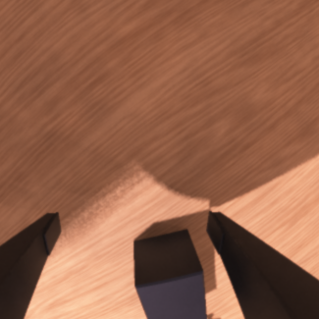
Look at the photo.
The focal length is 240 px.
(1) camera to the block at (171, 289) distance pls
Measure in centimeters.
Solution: 9.2 centimeters
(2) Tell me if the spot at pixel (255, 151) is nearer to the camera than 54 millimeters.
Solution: no
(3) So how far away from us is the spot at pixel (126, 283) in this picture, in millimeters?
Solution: 133 millimeters
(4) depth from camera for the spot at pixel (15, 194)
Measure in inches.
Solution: 4.3 inches
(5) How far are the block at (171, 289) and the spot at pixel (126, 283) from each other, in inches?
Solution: 2.1 inches
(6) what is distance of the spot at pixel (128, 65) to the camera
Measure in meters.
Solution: 0.098 meters
